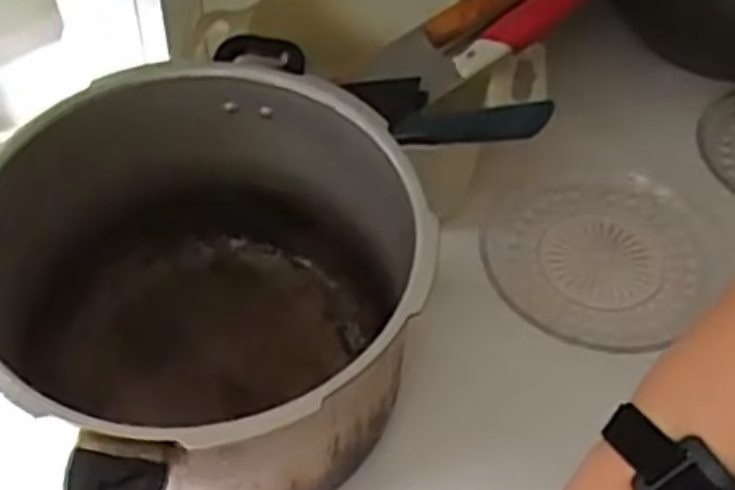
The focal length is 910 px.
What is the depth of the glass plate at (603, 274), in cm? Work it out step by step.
Edge pixels: (483, 263), (724, 263)
Real size ≈ 19.9 cm
Size in pixels = 724 - 483 = 241 px
Distance = focal length · real size / size in pixels = 910 · 19.9 / 241 = 75.1 cm
